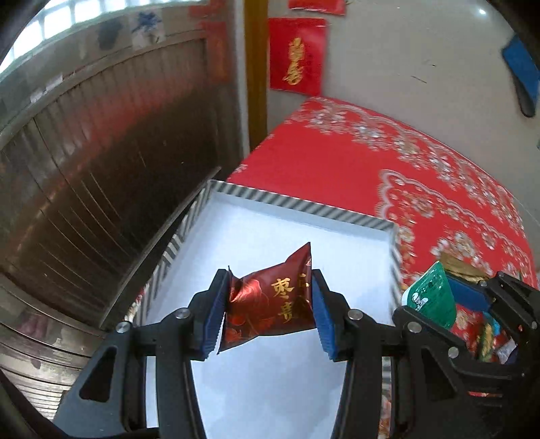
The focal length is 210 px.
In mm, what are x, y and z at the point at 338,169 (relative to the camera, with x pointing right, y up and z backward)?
(112, 85, -309)

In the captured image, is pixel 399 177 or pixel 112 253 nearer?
pixel 399 177

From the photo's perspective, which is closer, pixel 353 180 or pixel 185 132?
pixel 353 180

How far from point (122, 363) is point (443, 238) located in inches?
14.62

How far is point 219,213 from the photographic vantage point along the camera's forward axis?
0.245 metres

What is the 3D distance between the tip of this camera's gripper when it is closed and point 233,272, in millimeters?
83

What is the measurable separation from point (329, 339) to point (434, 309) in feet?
0.298

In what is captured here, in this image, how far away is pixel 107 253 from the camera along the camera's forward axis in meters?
0.331

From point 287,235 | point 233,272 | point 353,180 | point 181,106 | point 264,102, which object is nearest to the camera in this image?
point 233,272

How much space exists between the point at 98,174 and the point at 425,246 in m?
0.525

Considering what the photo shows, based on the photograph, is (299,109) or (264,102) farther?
(264,102)

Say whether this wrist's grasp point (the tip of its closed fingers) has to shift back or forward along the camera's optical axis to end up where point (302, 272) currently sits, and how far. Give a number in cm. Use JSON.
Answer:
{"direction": "back", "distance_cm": 2.1}

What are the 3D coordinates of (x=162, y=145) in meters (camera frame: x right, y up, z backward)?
(-0.227, 0.168, -0.385)

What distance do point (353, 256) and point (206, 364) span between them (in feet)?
0.611

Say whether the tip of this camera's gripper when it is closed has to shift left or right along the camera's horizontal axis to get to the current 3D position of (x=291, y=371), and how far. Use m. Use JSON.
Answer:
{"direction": "right", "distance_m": 0.021}

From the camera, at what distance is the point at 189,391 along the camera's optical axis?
42mm

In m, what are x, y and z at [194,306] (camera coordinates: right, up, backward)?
(-0.032, -0.037, -0.083)

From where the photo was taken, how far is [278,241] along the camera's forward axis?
0.226m

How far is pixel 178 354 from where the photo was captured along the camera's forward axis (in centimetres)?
5.4

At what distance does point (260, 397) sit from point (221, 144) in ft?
2.009

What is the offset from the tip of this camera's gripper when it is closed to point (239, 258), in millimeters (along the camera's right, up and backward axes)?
(-29, -3, -83)

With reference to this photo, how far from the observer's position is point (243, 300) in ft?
0.323

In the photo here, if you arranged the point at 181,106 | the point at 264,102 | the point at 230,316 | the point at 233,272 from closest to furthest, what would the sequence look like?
1. the point at 230,316
2. the point at 233,272
3. the point at 181,106
4. the point at 264,102

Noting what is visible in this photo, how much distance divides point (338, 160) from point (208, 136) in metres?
0.366

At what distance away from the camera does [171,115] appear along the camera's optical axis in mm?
370

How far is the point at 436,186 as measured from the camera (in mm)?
303

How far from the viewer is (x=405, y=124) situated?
0.464 m
